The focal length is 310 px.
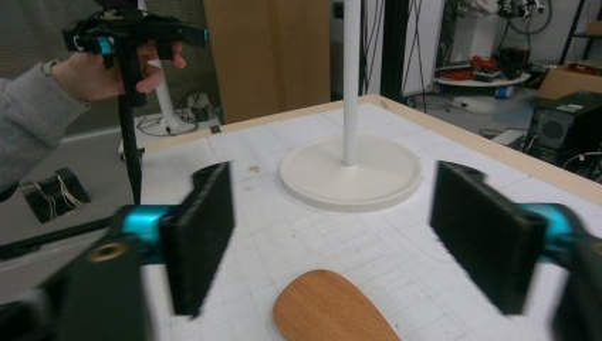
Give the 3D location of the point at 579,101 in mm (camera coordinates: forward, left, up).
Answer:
(1433, -1305, 319)

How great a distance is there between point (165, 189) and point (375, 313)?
0.346 m

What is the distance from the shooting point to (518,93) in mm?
2660

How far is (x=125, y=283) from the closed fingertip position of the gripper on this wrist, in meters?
0.072

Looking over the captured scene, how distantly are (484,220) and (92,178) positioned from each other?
7.134 ft

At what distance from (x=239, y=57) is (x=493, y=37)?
2.331 metres

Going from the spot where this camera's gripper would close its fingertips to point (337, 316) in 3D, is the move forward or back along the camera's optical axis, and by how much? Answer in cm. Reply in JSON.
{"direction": "forward", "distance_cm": 13.7}

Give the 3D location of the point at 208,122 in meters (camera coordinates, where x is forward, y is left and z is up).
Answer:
(2.227, 0.669, 0.339)

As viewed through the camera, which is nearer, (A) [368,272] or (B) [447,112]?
(A) [368,272]

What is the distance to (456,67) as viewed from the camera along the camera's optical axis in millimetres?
2670

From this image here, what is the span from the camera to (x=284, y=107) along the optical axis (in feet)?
6.771

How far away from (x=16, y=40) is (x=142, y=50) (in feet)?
8.186

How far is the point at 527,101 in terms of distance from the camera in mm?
2469

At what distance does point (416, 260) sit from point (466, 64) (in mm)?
2919

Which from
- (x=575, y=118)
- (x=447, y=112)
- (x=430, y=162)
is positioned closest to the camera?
(x=430, y=162)

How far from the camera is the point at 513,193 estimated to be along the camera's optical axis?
39.0 centimetres

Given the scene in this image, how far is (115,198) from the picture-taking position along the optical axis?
5.308 feet

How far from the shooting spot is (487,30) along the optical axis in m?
2.677

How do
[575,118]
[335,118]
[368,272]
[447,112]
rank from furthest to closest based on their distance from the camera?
1. [447,112]
2. [575,118]
3. [335,118]
4. [368,272]

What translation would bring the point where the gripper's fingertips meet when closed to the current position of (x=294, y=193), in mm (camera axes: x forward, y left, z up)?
(301, 17, -25)

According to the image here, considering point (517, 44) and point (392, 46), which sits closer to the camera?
point (392, 46)

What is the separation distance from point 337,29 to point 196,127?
1291 millimetres

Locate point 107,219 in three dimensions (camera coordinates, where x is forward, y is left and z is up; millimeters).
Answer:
(1400, 884, -226)

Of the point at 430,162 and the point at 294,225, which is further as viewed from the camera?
the point at 430,162

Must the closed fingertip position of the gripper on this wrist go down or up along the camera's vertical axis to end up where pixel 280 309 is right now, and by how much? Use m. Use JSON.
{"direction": "down", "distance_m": 0.110}

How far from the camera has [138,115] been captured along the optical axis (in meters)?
2.513

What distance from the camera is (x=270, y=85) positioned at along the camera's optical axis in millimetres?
1969
